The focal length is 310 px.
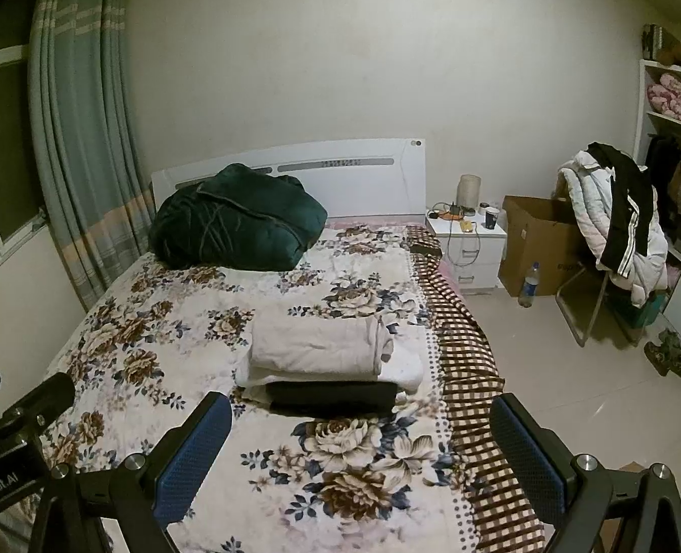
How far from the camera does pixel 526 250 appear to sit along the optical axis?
1.65 m

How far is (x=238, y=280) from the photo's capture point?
1301mm

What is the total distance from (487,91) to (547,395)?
174.6 cm

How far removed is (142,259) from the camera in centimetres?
159.5

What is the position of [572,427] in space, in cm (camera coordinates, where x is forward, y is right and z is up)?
(101.7, 107.2, -67.5)

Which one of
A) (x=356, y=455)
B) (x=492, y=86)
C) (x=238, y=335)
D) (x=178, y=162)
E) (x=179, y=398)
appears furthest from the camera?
(x=178, y=162)

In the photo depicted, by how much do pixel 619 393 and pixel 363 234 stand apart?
1706mm

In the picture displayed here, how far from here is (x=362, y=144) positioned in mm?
1680

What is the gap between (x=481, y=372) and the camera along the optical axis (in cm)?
77.2

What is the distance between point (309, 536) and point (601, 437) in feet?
4.55

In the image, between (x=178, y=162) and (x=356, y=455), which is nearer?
(x=356, y=455)

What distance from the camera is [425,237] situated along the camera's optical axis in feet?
5.14

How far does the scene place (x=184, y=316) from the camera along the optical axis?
3.633 feet

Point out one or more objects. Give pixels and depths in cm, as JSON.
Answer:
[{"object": "cardboard box", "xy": [539, 243], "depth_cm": 160.0}, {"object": "nightstand", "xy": [466, 246], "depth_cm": 167.5}]

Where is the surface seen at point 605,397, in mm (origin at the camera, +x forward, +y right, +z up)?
(1098, 1398, -598)

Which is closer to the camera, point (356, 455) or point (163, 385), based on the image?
point (356, 455)

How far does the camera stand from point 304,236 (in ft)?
4.85

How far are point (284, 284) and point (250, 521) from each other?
0.92m
